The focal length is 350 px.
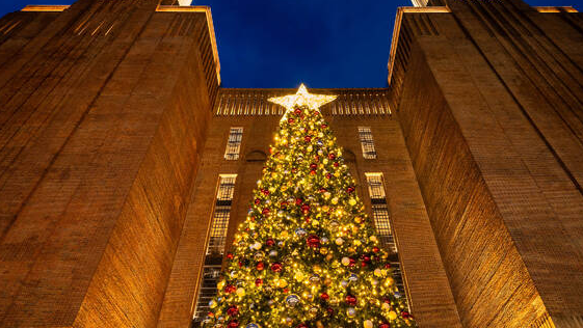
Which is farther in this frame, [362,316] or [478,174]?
[478,174]

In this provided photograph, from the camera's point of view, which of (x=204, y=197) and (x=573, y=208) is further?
(x=204, y=197)

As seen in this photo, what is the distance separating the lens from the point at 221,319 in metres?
5.72

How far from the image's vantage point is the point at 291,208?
6.77 m

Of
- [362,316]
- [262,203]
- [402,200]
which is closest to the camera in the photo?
[362,316]

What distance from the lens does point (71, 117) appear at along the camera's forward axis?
10734 millimetres

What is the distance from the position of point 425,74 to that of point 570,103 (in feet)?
15.3

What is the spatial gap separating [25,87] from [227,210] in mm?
7634

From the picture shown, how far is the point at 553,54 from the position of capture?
1271cm

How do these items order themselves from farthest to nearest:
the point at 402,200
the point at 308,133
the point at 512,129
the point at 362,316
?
the point at 402,200
the point at 512,129
the point at 308,133
the point at 362,316

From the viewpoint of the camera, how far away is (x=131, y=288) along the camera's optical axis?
915 centimetres

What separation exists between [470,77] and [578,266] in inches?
280

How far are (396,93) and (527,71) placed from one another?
18.5 ft

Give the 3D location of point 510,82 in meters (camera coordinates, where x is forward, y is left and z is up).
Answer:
(11.75, -7.47, 2.77)

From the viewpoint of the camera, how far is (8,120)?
10.5m

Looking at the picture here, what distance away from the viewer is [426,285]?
1108 cm

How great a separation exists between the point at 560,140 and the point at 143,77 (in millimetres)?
13197

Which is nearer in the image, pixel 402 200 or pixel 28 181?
pixel 28 181

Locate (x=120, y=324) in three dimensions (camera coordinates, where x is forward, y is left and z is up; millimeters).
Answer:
(8495, 4051, -3810)

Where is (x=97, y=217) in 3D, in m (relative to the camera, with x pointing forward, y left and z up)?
(8.40, 4.53, -1.25)

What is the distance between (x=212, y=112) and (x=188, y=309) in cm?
941

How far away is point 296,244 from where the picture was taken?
20.5 feet

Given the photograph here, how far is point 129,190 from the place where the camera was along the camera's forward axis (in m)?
9.03
